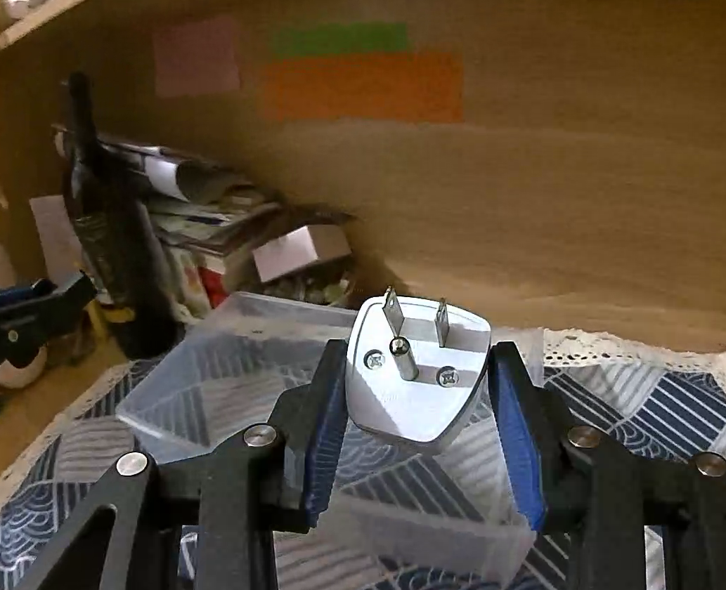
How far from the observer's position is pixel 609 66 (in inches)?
10.45

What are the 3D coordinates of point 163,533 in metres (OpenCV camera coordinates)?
(-0.039, 0.046, 0.067)

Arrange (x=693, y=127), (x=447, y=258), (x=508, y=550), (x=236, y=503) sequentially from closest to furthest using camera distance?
(x=236, y=503), (x=508, y=550), (x=693, y=127), (x=447, y=258)

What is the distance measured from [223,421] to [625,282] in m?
0.378

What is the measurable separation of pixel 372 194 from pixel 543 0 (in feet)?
0.799

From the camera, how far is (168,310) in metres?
0.439

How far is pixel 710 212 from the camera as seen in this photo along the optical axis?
0.928ft

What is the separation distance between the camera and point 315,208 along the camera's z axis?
1.458ft

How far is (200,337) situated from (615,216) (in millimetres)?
362

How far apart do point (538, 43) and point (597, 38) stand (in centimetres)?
5.0

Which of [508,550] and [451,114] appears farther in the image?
[451,114]

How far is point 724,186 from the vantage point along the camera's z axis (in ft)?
0.869

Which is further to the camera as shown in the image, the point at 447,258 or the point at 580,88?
the point at 447,258

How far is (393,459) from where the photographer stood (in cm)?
29.6

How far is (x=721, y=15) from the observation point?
19.4cm

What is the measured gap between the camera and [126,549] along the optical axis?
5.4 centimetres

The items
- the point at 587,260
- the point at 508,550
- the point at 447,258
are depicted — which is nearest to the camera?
the point at 508,550

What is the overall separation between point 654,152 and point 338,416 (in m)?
0.338

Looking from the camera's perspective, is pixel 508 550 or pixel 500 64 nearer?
pixel 508 550

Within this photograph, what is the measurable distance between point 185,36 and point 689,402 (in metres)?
0.626

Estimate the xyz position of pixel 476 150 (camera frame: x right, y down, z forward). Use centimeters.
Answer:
(9.8, -12.6, 35.4)

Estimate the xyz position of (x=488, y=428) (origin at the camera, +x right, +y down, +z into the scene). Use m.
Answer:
(0.093, 0.104, 0.311)

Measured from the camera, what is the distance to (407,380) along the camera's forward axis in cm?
11.3
